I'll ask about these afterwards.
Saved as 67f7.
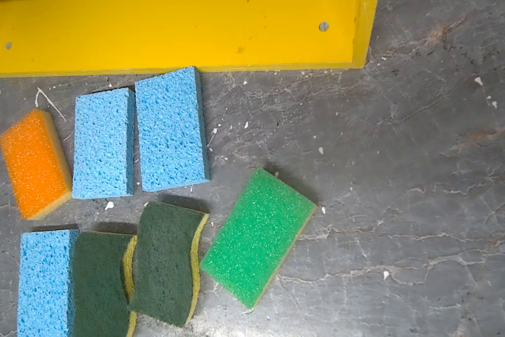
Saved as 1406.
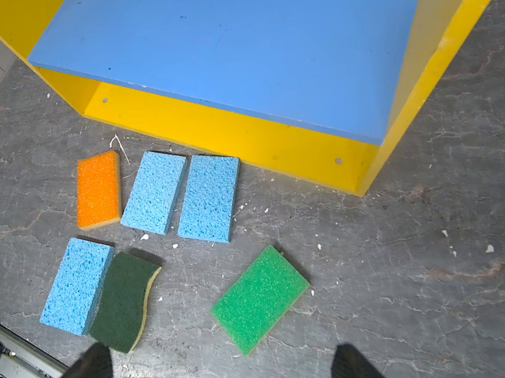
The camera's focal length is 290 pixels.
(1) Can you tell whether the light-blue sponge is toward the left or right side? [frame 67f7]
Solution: Left.
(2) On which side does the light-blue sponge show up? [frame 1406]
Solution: Left.
